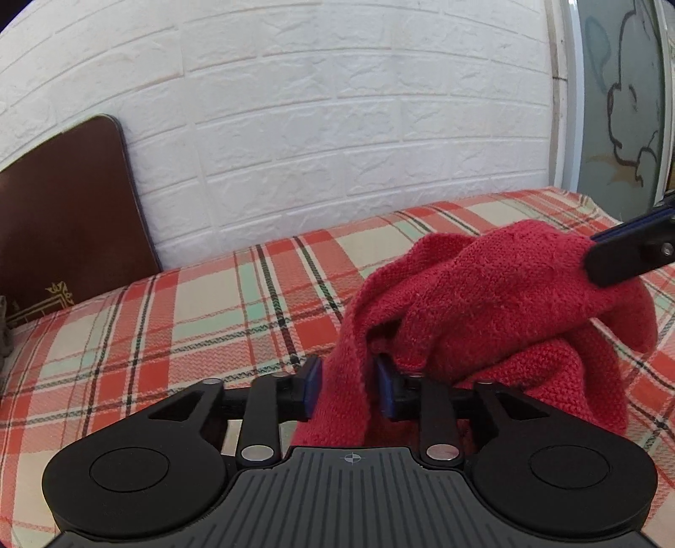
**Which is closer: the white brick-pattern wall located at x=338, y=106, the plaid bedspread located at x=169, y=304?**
the plaid bedspread

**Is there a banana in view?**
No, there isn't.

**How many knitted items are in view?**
There is one knitted item in view.

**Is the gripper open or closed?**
Partly open.

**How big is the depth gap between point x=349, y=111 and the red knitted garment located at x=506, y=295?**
approx. 0.295 m

